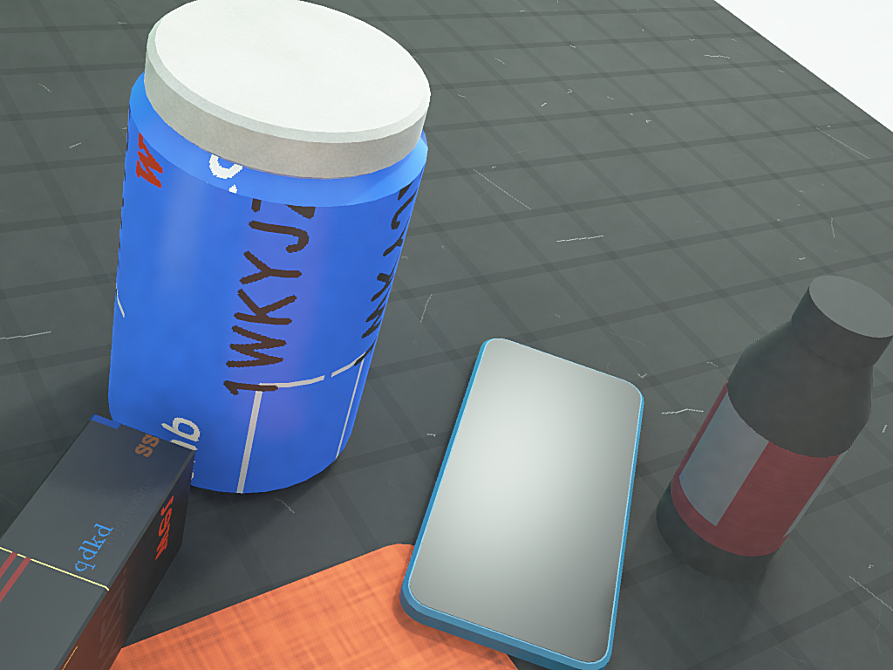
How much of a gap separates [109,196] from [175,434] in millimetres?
169

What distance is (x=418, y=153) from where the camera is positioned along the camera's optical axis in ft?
1.073

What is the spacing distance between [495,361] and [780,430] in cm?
12.9

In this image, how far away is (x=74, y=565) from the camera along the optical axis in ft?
0.940

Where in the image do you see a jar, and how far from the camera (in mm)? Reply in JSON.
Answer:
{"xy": [261, 233], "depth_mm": 301}

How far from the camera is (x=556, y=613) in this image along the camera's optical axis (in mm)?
362

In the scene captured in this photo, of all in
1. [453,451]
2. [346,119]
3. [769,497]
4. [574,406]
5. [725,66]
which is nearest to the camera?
[346,119]

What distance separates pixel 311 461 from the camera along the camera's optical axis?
0.376 metres

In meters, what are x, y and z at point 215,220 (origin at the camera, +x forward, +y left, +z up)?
(0.301, 0.063, 0.031)

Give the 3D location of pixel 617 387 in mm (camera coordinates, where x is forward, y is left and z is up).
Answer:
(457, -71, -22)

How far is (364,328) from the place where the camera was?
0.349m

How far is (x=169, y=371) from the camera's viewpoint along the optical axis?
13.40 inches

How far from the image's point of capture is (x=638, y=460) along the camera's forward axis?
440mm

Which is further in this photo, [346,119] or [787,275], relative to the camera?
[787,275]

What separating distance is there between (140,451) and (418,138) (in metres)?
0.121

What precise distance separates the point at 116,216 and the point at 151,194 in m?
0.176

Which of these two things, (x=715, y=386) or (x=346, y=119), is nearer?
(x=346, y=119)

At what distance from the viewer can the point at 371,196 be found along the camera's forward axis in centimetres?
30.7

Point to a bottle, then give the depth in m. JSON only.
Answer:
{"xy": [776, 431], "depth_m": 0.358}
